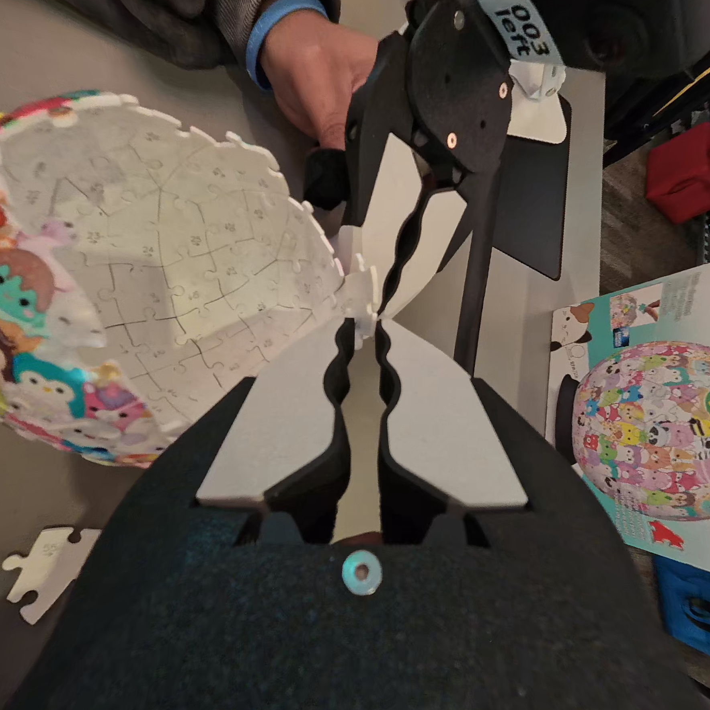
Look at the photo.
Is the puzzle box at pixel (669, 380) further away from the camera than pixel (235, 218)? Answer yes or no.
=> yes
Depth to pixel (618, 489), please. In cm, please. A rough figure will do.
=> about 22 cm
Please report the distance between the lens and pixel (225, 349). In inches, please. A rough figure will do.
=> about 8 in
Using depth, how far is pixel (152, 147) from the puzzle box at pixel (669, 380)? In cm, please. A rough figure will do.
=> about 32 cm
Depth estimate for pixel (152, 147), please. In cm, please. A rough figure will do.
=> about 12 cm
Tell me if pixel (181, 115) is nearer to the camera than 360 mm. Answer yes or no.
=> yes
